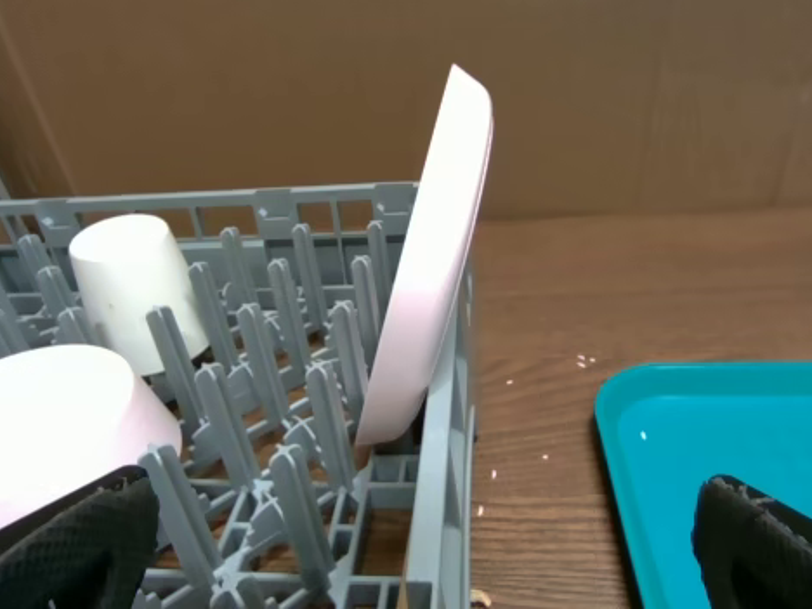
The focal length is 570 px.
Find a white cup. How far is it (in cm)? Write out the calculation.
Location: (124, 252)
Endpoints: (115, 216), (159, 372)
Apparent span = sqrt((159 - 115)^2 + (372 - 216)^2) = 162 px
Real span ≈ 10.4 cm
Depth = focal length * real span / apparent span = 570 * 10.4 / 162 = 36.6 cm
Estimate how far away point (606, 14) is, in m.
0.505
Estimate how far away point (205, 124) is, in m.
0.580
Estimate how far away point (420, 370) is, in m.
0.199
